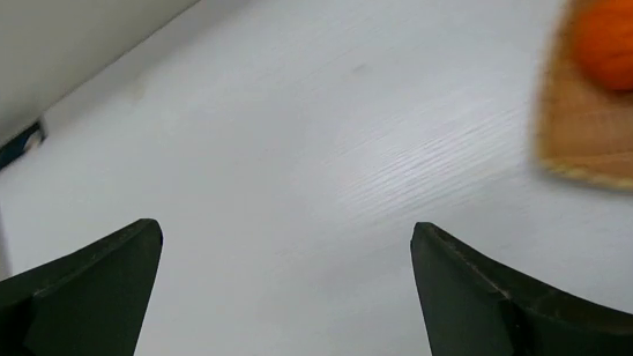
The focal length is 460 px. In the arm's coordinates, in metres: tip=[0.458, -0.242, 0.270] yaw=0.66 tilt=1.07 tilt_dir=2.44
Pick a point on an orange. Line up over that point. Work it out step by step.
Orange: at (625, 45)
Going straight down, the gripper lands at: (401, 240)
Gap right in the picture ≈ 0.152 m
Gap up in the picture ≈ 0.118 m
Picture right, in the arm's axes = (cos(yaw), sin(yaw)) = (cos(0.66), sin(0.66)) = (0.790, 0.613)
Picture up, in the arm's axes = (-sin(yaw), cos(yaw)) = (-0.613, 0.790)
Move = gap right × picture right + gap up × picture up = 0.152 × (0.790, 0.613) + 0.118 × (-0.613, 0.790) = (0.048, 0.186) m
Target = tip + move = (0.458, -0.242) + (0.048, 0.186) = (0.506, -0.056) m
Length of the move = √(0.048² + 0.186²) = 0.192 m
Lined up before the move (within 0.02 m)? 0.192 ≥ 0.02, so no
